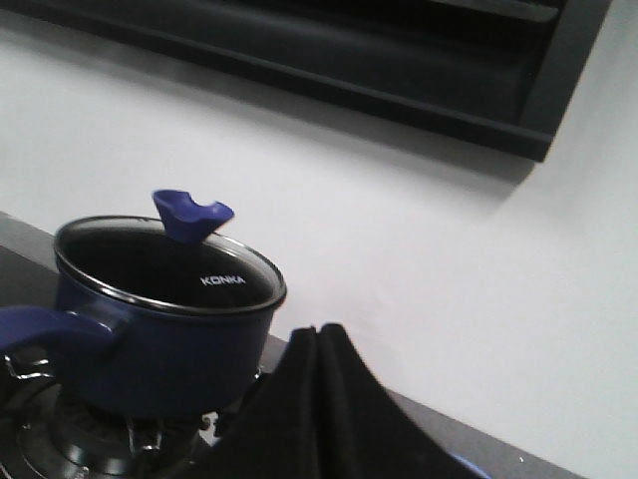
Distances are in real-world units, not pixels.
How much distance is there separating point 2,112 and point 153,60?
0.297 m

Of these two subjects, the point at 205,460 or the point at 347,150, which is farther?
the point at 347,150

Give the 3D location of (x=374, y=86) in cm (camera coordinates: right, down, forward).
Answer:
(5.6, -15.5, 53.2)

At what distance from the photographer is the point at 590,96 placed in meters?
0.497

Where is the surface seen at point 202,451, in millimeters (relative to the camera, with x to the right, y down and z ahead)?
(-84, 156, 345)

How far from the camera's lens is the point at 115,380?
1.002ft

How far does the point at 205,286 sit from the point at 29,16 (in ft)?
1.994

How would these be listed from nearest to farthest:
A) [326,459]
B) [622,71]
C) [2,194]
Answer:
[326,459] < [622,71] < [2,194]

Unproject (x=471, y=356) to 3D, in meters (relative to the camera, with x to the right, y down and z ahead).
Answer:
(0.171, 0.147, 0.568)

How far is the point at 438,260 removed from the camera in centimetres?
56.9

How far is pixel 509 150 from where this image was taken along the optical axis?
0.475 meters

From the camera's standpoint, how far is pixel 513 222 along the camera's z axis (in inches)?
21.13

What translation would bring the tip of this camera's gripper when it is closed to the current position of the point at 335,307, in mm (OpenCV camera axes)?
(15, 68, 503)

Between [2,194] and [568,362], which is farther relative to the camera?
[2,194]

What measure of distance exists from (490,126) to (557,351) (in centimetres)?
25.8

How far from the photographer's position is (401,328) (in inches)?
23.36

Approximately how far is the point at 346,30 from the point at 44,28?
49.0 cm

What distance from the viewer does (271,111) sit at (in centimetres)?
62.4

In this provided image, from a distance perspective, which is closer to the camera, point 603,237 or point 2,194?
point 603,237

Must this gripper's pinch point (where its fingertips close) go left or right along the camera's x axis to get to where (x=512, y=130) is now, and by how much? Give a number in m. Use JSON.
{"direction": "right", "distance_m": 0.179}

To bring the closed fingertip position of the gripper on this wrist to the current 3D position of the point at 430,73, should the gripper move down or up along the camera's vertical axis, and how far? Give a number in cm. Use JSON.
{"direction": "up", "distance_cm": 19.6}

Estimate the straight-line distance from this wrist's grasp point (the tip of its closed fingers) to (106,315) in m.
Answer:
0.217

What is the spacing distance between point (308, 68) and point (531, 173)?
0.891ft

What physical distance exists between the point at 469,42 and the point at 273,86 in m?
0.220

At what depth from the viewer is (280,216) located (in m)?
0.633

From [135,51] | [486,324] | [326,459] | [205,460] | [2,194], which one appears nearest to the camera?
[205,460]

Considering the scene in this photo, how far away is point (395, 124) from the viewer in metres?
0.571
